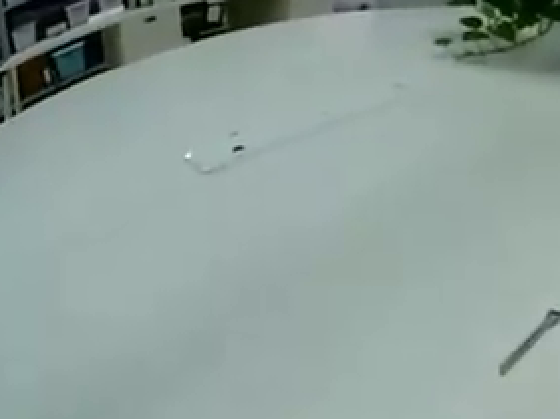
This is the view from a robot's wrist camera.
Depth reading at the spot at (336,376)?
16.8 cm
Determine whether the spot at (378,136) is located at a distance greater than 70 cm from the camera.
no
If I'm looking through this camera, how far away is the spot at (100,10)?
395.8 cm
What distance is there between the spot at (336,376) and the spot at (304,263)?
7.6 cm
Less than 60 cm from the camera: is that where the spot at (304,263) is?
yes
